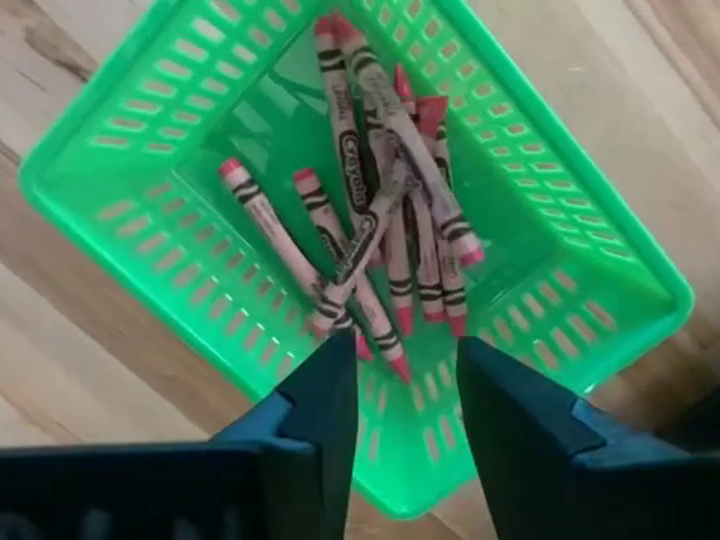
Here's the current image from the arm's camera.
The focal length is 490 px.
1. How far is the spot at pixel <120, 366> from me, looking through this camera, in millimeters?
I'd say 210 millimeters.
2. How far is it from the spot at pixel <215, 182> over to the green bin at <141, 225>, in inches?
It's about 1.5 inches.
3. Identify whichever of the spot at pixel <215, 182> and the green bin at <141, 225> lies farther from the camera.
It would be the spot at pixel <215, 182>.
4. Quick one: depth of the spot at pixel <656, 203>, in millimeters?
It's 178 millimeters away.
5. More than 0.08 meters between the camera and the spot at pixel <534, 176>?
yes
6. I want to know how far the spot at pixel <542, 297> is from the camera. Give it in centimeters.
Its depth is about 17.5 centimeters.
